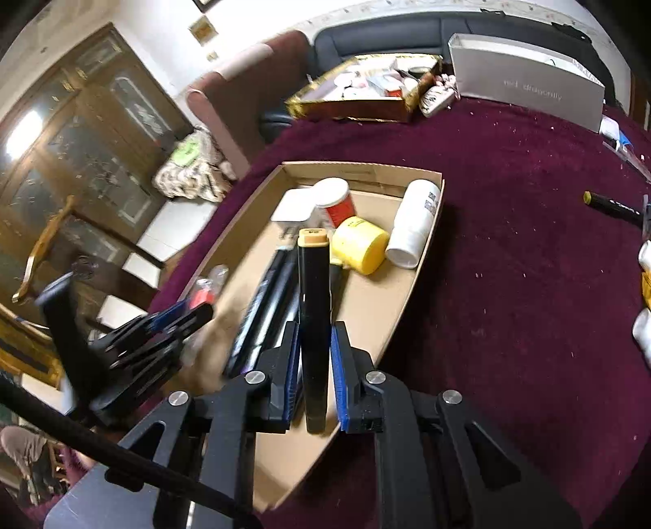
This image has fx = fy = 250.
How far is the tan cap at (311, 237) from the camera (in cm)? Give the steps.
True size ≈ 1.2 cm
Edges: (298, 238), (327, 237)
Size in pixels = sqrt((327 - 298)^2 + (238 - 237)^2) = 29 px
Distance from the camera = focal length * true size / size in pixels = 250 * 1.2 / 29 = 10.3 cm
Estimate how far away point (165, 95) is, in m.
2.113
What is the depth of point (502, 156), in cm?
20.9
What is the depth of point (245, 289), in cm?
25.1
